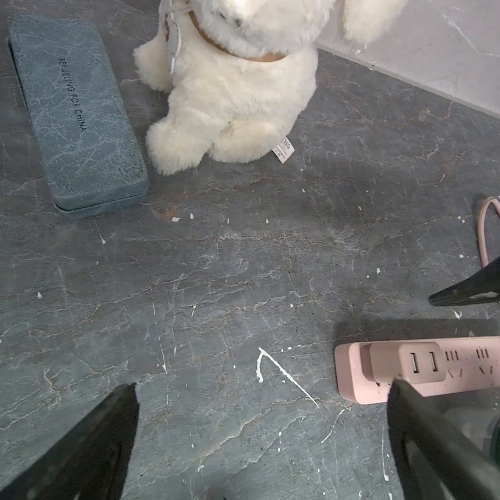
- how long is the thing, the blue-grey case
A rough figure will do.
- 16 cm
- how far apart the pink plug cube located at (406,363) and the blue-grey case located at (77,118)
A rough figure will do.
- 30 cm
